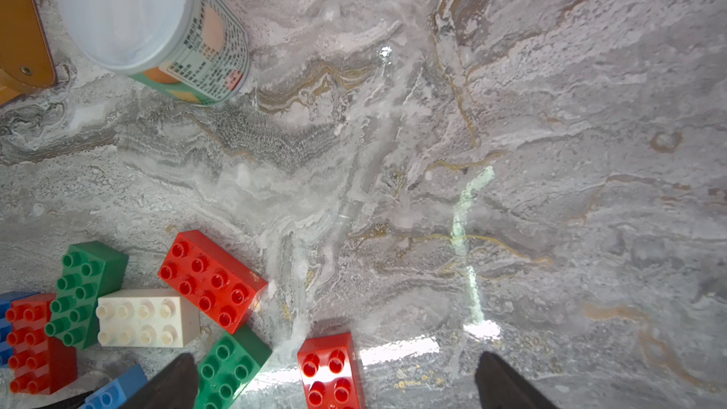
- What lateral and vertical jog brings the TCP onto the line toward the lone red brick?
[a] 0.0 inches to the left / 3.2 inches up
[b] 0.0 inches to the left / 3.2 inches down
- b
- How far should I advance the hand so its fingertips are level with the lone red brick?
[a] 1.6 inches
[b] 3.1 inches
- a
